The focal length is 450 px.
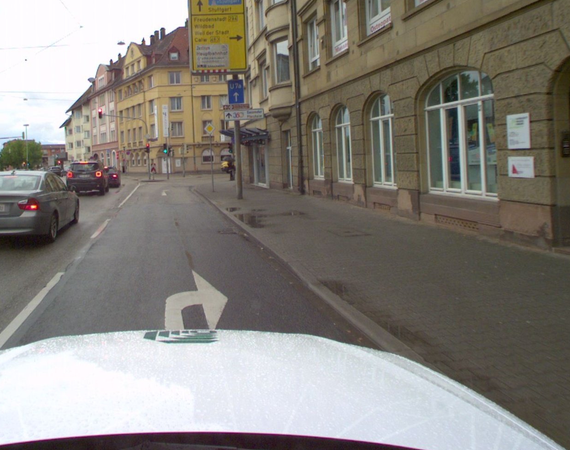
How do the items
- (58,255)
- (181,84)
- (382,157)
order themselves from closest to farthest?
(58,255)
(382,157)
(181,84)

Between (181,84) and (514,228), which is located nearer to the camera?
(514,228)

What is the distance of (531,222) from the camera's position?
7592 mm

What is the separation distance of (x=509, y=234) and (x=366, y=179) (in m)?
4.89

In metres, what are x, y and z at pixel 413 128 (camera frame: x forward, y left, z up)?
(10.07, -2.56, 2.03)

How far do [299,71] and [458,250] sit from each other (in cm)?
1099

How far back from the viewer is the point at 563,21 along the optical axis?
656 centimetres

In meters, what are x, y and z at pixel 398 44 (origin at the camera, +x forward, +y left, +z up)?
(10.29, -2.40, 3.95)

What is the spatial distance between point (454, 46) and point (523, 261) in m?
3.94

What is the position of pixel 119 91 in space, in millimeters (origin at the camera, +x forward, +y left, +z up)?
(64220, 25695, 20311)

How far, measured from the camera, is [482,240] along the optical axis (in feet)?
27.0

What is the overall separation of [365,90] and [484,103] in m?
3.76

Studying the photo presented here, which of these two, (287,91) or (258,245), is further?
(287,91)

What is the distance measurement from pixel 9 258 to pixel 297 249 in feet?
15.7

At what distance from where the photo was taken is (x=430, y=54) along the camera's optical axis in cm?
919

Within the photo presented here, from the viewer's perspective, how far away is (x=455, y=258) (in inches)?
280

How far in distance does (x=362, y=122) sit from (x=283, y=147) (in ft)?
25.9

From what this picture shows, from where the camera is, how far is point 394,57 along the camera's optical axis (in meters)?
10.3

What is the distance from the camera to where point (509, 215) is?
796 centimetres

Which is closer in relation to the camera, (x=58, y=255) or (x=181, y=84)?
(x=58, y=255)

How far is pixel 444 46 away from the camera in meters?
8.83

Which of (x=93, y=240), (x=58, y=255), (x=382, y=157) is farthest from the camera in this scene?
(x=382, y=157)

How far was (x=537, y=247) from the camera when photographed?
7.53 meters
